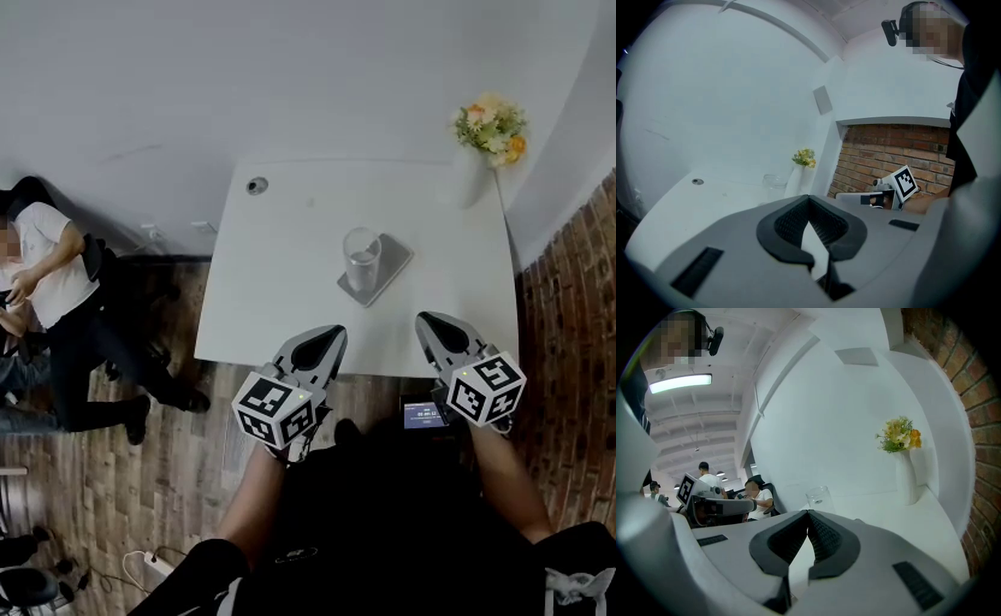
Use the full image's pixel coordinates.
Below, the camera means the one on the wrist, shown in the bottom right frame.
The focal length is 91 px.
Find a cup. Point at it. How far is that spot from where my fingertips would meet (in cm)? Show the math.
Where the fingertips would meet: at (803, 504), depth ≈ 10.7 cm
Cup: at (819, 496), depth ≈ 24.4 cm
Forward = object depth − fingertip depth = 24.4 − 10.7 = 13.7 cm
Right of the fingertips ≈ 3.6 cm
Down from the fingertips ≈ 4.2 cm
Straight-line distance = √(forward² + right² + down²) = √(13.7² + 3.6² + 4.2²) = 14.8 cm
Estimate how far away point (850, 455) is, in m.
0.544
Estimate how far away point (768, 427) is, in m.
1.232
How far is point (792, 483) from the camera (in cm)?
103.7
